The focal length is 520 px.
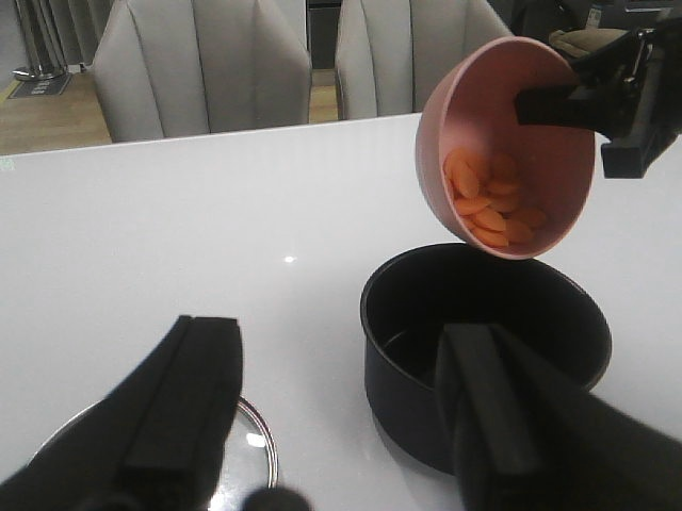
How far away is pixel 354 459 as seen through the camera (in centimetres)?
37.0

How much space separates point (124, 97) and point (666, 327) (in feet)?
3.574

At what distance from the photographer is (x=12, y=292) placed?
53.0 centimetres

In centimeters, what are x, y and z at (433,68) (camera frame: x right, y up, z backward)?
(23.5, 42.1, -135.3)

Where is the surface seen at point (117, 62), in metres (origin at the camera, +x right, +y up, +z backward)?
(-0.481, 0.364, -1.130)

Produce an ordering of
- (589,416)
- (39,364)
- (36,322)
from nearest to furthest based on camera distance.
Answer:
(589,416) → (39,364) → (36,322)

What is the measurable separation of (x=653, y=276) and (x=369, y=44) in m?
0.926

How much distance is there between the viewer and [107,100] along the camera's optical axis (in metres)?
1.126

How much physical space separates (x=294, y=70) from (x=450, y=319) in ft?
2.937

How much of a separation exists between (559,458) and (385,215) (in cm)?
56.8

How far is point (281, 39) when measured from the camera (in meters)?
1.202

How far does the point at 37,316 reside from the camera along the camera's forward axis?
500 mm

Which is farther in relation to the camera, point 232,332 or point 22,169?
point 22,169

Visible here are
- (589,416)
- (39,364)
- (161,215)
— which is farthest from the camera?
(161,215)

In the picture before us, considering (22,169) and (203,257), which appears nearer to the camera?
(203,257)

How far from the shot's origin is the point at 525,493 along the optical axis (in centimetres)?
7.9

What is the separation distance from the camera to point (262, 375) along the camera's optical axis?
43.4 centimetres

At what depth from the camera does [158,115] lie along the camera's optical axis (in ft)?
4.045

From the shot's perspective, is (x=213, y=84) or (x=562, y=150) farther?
(x=213, y=84)

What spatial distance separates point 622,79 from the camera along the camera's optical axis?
0.305 m

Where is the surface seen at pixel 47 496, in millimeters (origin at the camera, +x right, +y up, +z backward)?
(-35, -31, -62)

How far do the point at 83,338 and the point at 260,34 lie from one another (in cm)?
92.6

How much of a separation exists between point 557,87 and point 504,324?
0.655ft
